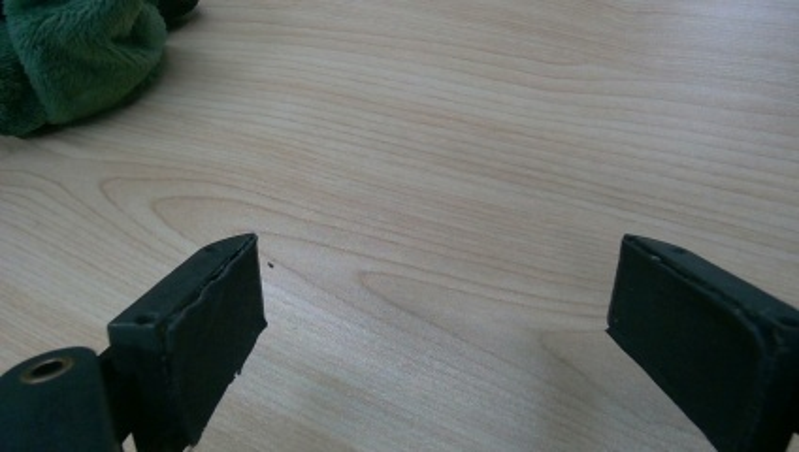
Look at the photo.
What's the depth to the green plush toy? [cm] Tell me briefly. Along the camera's viewing axis, the green plush toy is 15.9 cm out.
